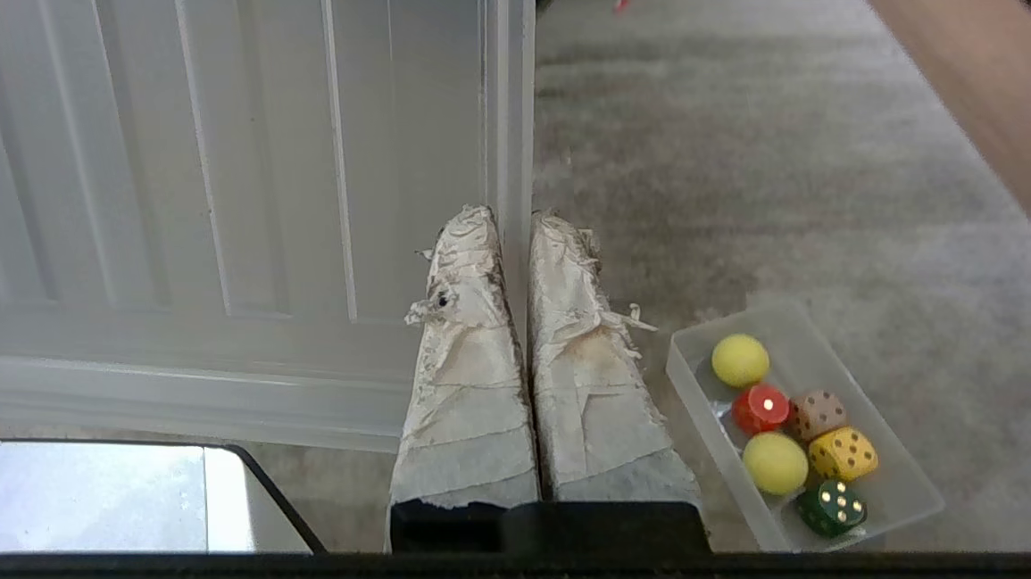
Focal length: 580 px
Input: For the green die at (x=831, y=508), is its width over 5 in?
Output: no
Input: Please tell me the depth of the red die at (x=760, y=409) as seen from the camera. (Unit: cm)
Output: approx. 66.6 cm
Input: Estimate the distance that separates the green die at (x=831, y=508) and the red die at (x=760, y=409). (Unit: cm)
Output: approx. 11.8 cm
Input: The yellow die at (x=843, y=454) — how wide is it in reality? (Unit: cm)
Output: approx. 6.7 cm
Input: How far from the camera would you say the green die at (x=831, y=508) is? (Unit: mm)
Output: approx. 609 mm
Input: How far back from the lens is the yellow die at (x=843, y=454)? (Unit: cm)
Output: approx. 63.3 cm
